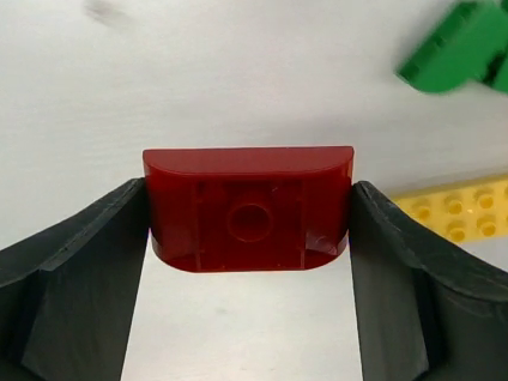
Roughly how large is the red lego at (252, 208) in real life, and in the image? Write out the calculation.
Physical size ≈ 5.4 cm
Edges: (152, 211), (346, 207)
Apparent size = √((346 - 152)² + (211 - 207)²) = 194 px
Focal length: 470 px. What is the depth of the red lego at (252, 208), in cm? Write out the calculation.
Distance = focal length · physical size / apparent size = 470 · 5.4 / 194 = 13.1 cm
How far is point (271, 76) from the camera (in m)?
0.234
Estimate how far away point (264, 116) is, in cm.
24.0
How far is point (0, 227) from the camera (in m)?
0.262
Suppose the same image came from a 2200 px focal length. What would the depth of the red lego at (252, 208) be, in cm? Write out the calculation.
Distance = focal length · physical size / apparent size = 2200 · 5.4 / 194 = 61.2 cm
